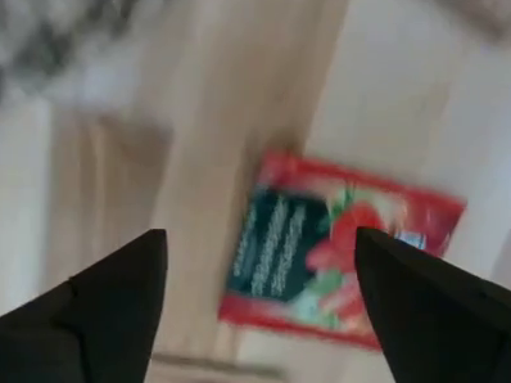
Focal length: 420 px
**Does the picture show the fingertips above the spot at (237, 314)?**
Yes.

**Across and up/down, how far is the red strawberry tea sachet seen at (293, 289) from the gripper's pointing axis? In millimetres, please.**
You'd move 14 mm to the right and 35 mm down.

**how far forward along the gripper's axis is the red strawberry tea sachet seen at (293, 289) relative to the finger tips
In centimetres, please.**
3.2 cm more.

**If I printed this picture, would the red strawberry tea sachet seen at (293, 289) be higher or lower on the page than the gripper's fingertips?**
In the picture, the red strawberry tea sachet seen at (293, 289) appears lower than the gripper's fingertips.

